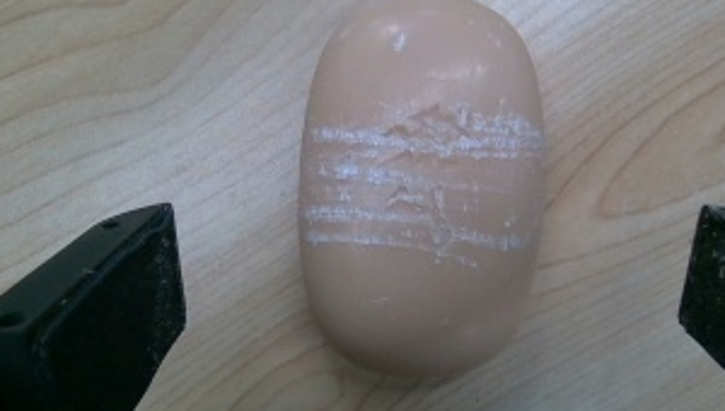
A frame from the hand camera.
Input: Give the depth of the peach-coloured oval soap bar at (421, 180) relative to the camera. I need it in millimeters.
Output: 117 mm
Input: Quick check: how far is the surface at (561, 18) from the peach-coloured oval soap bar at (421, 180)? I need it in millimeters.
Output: 68 mm
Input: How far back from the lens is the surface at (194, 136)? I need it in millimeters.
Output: 147 mm
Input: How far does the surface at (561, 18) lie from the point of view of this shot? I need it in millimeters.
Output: 144 mm
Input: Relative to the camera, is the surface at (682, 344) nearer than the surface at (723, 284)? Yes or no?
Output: no
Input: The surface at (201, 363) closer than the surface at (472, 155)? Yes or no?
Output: no
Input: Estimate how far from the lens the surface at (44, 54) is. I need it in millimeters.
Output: 150 mm
